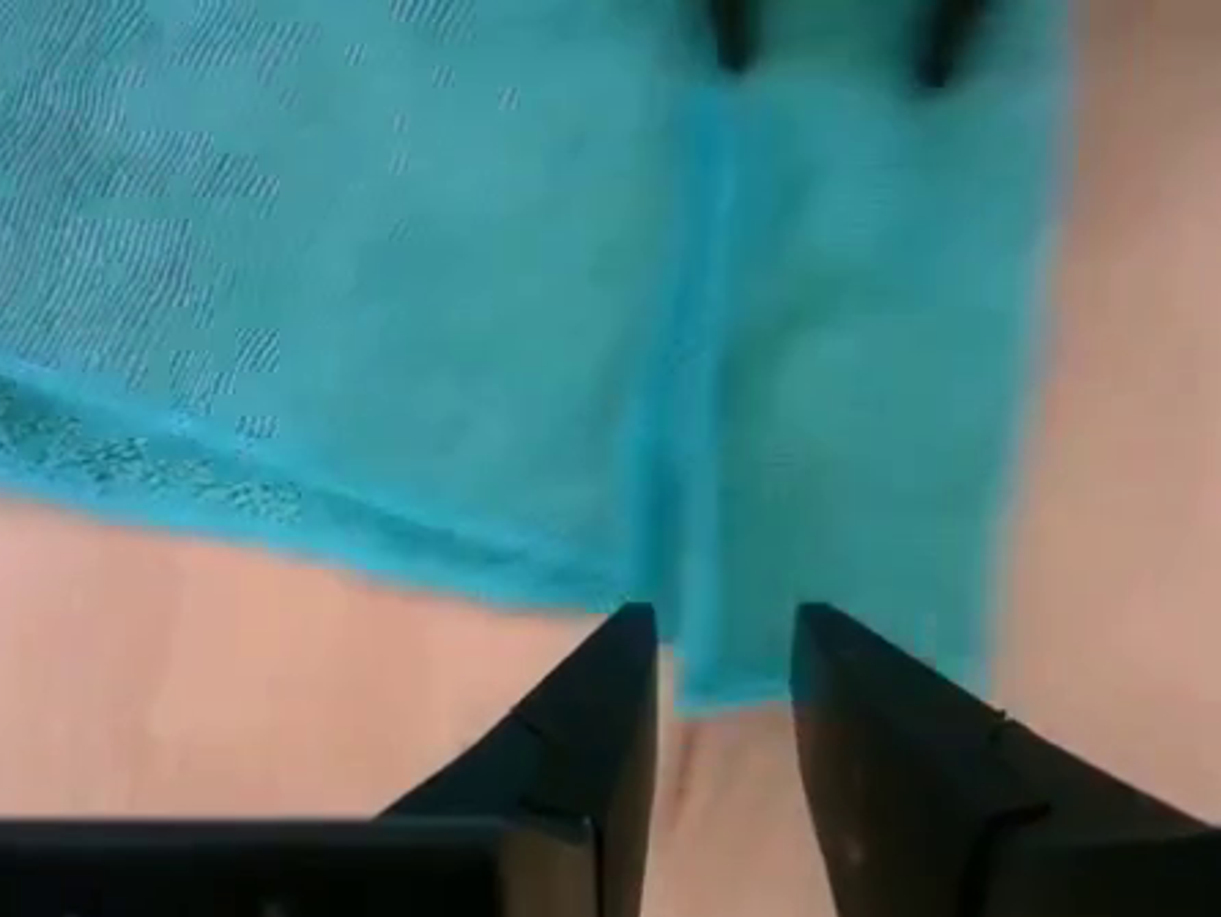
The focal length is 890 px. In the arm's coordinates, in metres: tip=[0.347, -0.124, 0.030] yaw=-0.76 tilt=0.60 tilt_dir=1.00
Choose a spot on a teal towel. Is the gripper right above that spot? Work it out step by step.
Teal towel: at (516, 316)
Going straight down, the gripper lands at: (729, 671)
Offset right in the picture ≈ -0.037 m
Offset up in the picture ≈ 0.063 m
Picture right, in the arm's axes = (cos(yaw), sin(yaw)) = (cos(-0.76), sin(-0.76)) = (0.725, -0.689)
Picture up, in the arm's axes = (-sin(yaw), cos(yaw)) = (0.689, 0.725)
Move = offset right × picture right + offset up × picture up = -0.037 × (0.725, -0.689) + 0.063 × (0.689, 0.725) = (0.017, 0.071) m
Target = tip + move = (0.347, -0.124) + (0.017, 0.071) = (0.364, -0.053) m
Distance to move = √(0.017² + 0.071²) = 0.073 m
Lined up (within 0.02 m)? 0.073 ≥ 0.02, so no
